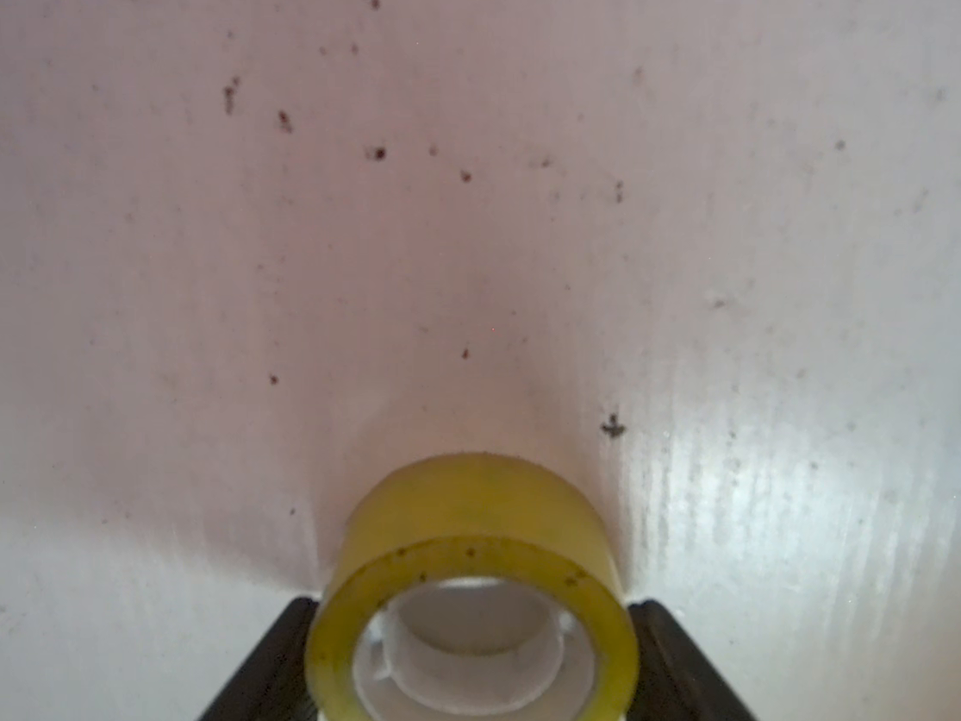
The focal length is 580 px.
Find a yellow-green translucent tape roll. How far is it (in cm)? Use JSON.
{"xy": [509, 668], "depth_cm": 9.9}
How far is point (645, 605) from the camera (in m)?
0.090
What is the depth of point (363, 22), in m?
0.073
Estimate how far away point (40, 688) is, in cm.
11.2
